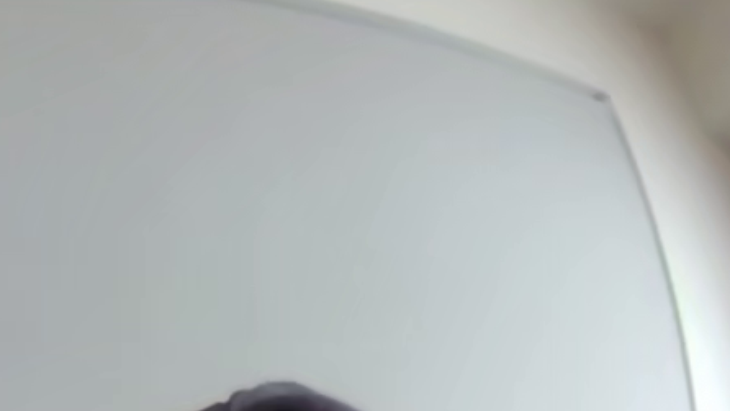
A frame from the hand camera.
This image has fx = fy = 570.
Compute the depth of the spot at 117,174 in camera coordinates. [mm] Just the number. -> 612
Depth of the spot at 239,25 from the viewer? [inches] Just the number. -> 31.9
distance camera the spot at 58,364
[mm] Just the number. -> 489
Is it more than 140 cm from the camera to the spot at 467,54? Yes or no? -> no
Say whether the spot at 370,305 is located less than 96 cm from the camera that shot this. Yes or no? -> yes
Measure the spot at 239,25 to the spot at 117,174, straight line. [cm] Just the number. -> 32.6
